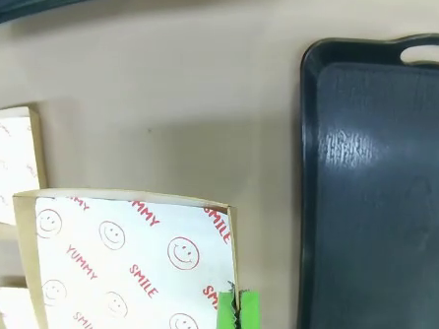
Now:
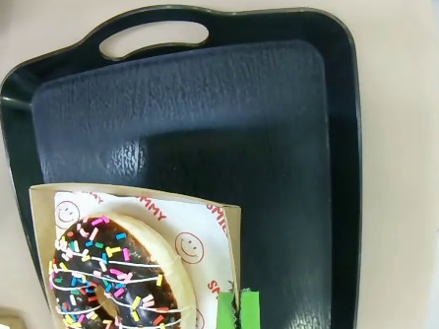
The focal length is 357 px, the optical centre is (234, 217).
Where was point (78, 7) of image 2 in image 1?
[369, 8]
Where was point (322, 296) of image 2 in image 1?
out of view
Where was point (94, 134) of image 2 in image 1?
[378, 119]
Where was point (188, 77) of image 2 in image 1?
out of view
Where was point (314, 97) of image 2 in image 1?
out of view
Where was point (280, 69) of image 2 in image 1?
out of view
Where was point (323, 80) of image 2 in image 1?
out of view
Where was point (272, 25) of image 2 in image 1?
out of view
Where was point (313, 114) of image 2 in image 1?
out of view
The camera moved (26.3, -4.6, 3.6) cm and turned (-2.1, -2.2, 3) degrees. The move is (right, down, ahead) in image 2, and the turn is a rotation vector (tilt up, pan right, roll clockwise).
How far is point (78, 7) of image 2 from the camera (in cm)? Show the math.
In image 1: (369, 8)
Lens distortion: too large to triangulate
Depth: about 24.3 cm
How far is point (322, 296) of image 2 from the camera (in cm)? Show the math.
In image 1: out of view, so can't triangulate
Depth: about 30.7 cm
